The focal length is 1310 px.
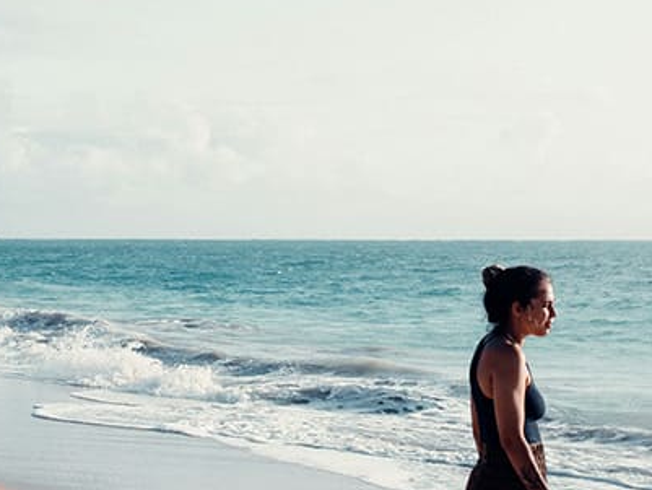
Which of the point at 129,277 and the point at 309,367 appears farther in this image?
the point at 129,277

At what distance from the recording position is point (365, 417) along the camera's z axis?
635 inches

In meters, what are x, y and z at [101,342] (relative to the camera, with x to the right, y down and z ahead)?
(-4.67, 2.03, 26.89)

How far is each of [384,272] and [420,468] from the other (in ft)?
204

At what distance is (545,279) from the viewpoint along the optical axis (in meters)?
4.97

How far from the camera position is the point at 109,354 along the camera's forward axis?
21201 millimetres

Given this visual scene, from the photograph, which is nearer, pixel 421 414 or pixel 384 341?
pixel 421 414

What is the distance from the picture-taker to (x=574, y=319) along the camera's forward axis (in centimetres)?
3754

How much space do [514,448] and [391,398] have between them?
1280 cm

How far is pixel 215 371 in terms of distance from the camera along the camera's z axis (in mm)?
22340

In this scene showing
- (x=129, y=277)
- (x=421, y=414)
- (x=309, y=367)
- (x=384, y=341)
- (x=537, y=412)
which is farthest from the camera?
(x=129, y=277)

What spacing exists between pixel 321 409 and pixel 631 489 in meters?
6.50

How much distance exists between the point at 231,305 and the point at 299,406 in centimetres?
2777

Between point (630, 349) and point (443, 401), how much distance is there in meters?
12.1

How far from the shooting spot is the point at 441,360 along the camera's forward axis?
25.8 metres

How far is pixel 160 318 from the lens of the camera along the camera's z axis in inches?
1491

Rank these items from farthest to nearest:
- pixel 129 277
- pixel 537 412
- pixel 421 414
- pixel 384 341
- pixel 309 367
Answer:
pixel 129 277, pixel 384 341, pixel 309 367, pixel 421 414, pixel 537 412

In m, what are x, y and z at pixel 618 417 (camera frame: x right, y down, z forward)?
(3.77, 2.23, 16.99)

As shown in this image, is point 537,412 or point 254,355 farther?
point 254,355

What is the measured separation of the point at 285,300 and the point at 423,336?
16.2 meters

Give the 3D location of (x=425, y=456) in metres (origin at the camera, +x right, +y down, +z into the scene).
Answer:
(0.96, 2.05, 12.63)

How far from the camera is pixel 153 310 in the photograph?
1678 inches

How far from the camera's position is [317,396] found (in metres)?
18.1
